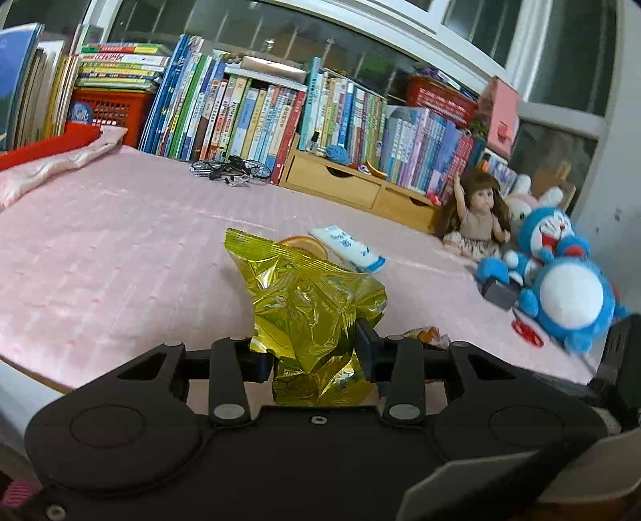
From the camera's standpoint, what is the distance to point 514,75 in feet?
2.597

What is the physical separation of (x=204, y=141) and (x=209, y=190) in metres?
0.238

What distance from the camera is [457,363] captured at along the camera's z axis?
78 millimetres

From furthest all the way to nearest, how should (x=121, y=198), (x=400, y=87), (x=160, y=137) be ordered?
(x=400, y=87) > (x=160, y=137) > (x=121, y=198)

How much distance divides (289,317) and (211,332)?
11.6cm

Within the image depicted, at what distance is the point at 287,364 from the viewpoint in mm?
124

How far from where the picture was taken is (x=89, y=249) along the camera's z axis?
238mm

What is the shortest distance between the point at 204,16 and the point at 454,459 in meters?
1.129

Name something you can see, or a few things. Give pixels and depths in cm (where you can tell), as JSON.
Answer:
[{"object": "orange peel", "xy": [303, 244]}, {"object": "white-and-blue packet", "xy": [348, 247], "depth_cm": 46.6}, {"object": "crumpled yellow wrapper", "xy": [308, 308], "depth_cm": 14.3}, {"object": "pink bedspread", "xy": [119, 249], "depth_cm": 25.9}]

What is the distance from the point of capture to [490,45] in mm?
785

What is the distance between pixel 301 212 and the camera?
0.569 m

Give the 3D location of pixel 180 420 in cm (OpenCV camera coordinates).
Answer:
(-3.0, 3.6, 5.2)

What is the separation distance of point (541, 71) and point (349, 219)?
3.393 feet

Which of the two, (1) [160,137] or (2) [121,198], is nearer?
(2) [121,198]

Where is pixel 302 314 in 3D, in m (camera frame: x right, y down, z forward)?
(-0.008, 0.029, 0.141)

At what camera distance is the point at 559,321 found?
43.2 cm

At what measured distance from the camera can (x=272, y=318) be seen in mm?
135

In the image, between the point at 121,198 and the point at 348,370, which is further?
the point at 121,198
